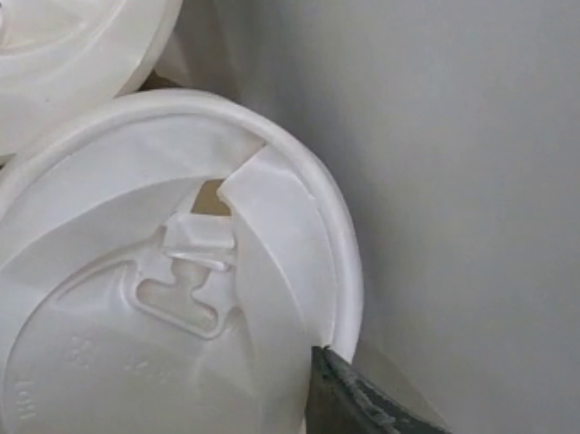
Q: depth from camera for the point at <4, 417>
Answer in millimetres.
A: 137 millimetres
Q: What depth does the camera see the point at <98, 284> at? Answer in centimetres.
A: 14.1 centimetres
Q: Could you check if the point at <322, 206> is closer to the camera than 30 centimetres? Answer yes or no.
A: yes
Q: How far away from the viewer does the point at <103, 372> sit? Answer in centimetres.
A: 14.2 centimetres
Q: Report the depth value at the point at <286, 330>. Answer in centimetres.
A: 14.6 centimetres
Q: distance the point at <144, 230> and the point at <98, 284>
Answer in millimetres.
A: 14 millimetres
